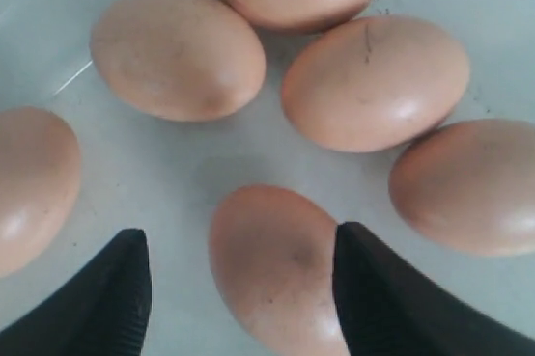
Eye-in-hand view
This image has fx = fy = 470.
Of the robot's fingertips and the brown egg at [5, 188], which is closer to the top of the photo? The brown egg at [5, 188] is nearer the top of the photo than the robot's fingertips.
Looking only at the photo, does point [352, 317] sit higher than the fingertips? No.
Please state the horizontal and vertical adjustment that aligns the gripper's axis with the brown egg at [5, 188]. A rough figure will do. 3 inches to the left, 0 inches up.
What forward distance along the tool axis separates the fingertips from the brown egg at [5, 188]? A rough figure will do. 1 inch.
